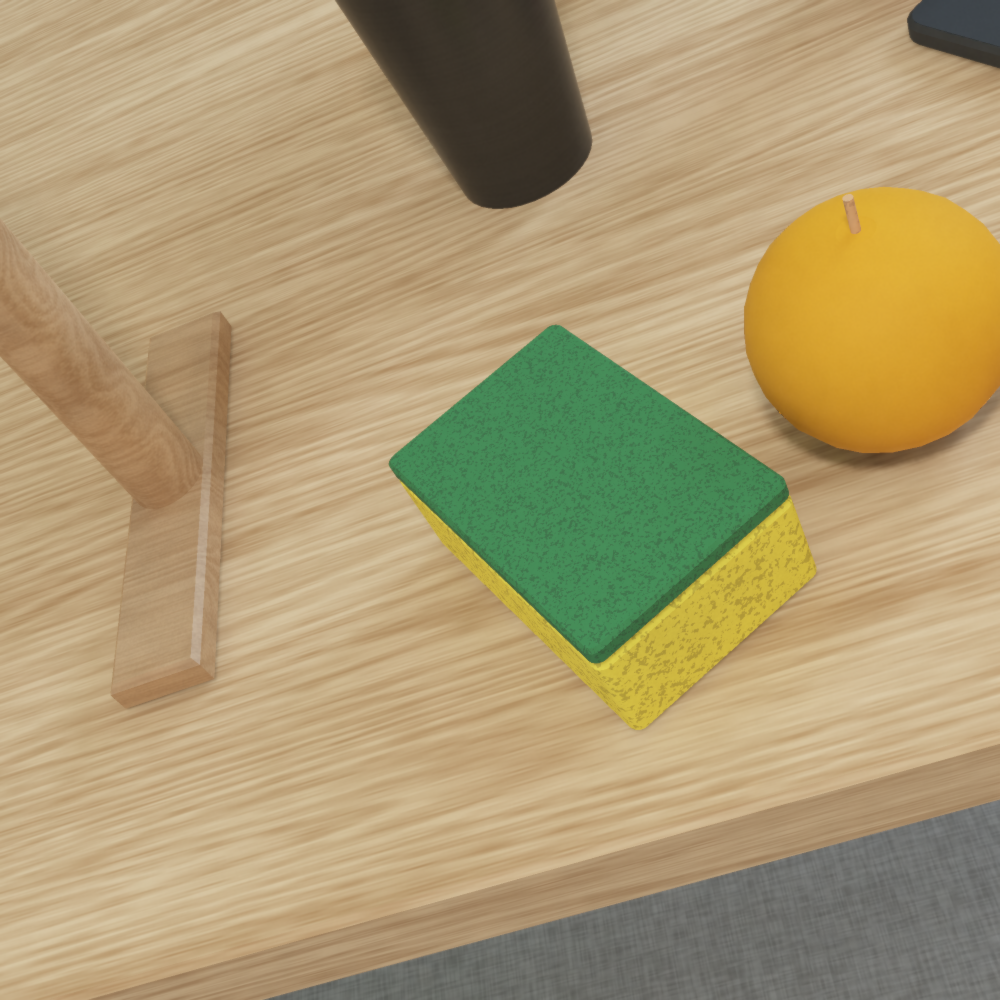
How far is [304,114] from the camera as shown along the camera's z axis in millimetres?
583

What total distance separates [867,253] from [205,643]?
21.5 cm

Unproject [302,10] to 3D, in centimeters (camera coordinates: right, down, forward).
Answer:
(-9.5, -23.5, 64.5)

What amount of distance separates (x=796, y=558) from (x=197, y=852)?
0.176 metres

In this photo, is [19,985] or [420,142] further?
[420,142]

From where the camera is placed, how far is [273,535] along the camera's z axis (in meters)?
0.425

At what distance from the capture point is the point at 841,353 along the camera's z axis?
1.031 ft

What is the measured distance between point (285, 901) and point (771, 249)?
20.5cm

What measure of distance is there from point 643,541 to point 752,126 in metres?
0.205

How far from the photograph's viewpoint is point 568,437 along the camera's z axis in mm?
347

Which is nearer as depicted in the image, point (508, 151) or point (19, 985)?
point (19, 985)

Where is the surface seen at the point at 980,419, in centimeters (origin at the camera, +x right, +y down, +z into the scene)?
(12.5, -2.1, 34.9)

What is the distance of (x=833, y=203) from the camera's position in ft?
1.090

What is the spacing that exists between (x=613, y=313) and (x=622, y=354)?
2.0 cm

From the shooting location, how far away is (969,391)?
31.9cm

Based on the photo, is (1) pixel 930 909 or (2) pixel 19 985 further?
(1) pixel 930 909

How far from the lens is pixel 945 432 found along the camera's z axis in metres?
0.332

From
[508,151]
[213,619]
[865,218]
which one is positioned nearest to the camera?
[865,218]

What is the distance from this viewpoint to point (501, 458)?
0.351 m

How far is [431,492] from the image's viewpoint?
35.4 centimetres

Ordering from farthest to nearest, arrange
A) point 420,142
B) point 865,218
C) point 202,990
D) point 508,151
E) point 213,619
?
point 420,142
point 508,151
point 213,619
point 202,990
point 865,218

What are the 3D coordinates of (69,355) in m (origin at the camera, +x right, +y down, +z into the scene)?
(-0.125, -0.042, 0.389)

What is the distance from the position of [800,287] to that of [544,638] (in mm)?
109
